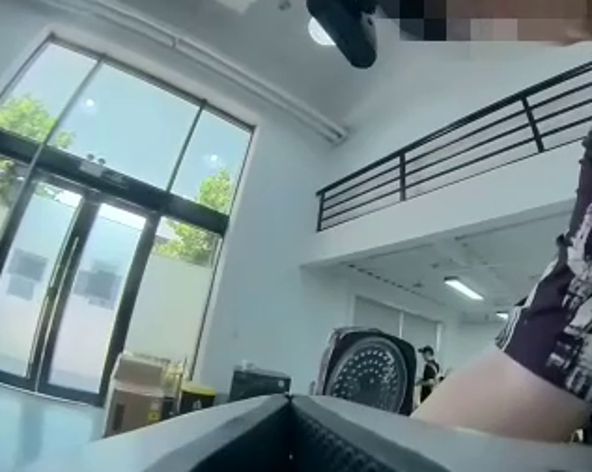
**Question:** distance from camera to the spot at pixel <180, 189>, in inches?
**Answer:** 146.3 inches.

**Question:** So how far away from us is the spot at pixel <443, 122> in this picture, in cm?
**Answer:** 323.1 centimeters.

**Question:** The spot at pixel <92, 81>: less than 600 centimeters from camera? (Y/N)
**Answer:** Y.

